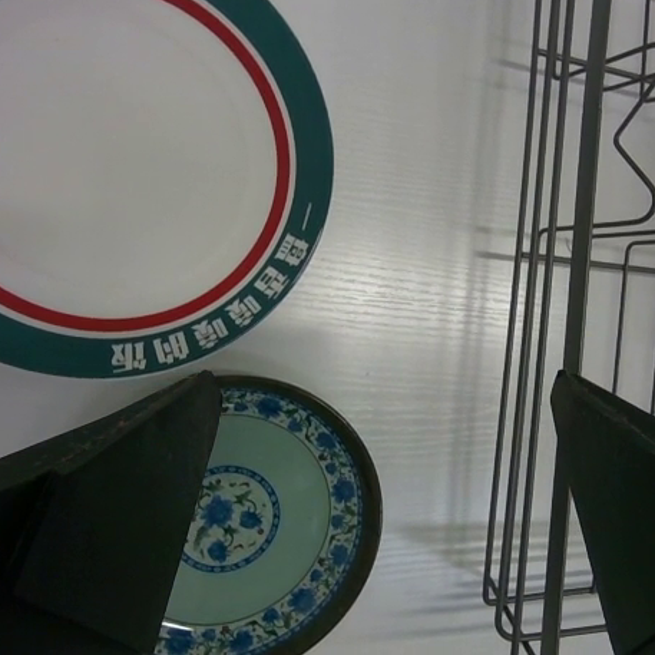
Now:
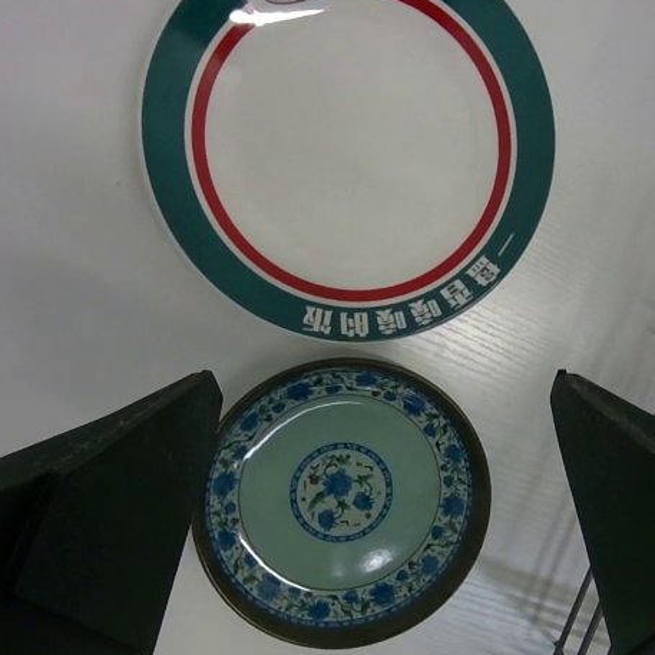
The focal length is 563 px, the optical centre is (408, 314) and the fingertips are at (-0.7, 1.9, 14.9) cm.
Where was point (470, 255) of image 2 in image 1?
[275, 238]
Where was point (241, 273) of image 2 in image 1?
[25, 335]
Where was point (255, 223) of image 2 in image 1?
[22, 277]
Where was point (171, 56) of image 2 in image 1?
out of view
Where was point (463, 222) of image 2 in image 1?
[257, 209]
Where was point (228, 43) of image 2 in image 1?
out of view
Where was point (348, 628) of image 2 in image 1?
[276, 647]
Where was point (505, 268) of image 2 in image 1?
[312, 241]
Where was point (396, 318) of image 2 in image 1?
[215, 328]
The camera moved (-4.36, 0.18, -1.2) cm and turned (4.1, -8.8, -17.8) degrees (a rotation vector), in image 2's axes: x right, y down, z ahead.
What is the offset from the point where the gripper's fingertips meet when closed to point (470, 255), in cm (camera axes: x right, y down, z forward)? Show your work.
In image 1: (275, 238)
Lens distortion: small
With the camera's turn undone = (275, 238) rotated by (-4.1, 8.8, 17.8) degrees = (386, 257)
Parallax in x = 386 - 470 = -84 px
Pixels from centre = 386 - 408 = -22 px
Depth = (focal length * move right - pixels from centre * move ahead) / parallax = (563 * (-4.36) - (-22) * (-1.2)) / (-84) = (-2454.68 - 26.4) / (-84) = -2481.08 / (-84) = 29.5 cm
Right of the camera = (x - centre x) * depth / focal length = (470 - 408) * 29.5 / 563 = 3.2 cm
Down from the camera = (y - centre y) * depth / focal length = (255 - 314) * 29.5 / 563 = -3.1 cm
Offset = (right, down, depth) - fingertips = (3.2, -3.1, 29.5) - (-0.7, 1.9, 14.9) = (3.9, -5.0, 14.6) cm
Is that point where the fingertips would close? no
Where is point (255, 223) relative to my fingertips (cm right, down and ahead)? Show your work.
In image 1: (22, 277)
Lens distortion: small
With the camera's turn undone = (22, 277) rotated by (-4.1, 8.8, 17.8) degrees = (160, 225)
Parallax in x = 160 - 255 = -95 px
Pixels from centre = 160 - 408 = -248 px
Depth = (focal length * move right - pixels from centre * move ahead) / parallax = (563 * (-4.36) - (-248) * (-1.2)) / (-95) = (-2454.68 - 297.6) / (-95) = -2752.28 / (-95) = 29.0 cm
Right of the camera = (x - centre x) * depth / focal length = (255 - 408) * 29.0 / 563 = -7.9 cm
Down from the camera = (y - centre y) * depth / focal length = (223 - 314) * 29.0 / 563 = -4.7 cm
Offset = (right, down, depth) - fingertips = (-7.9, -4.7, 29.0) - (-0.7, 1.9, 14.9) = (-7.2, -6.6, 14.1) cm
Is that point where the fingertips would close? no
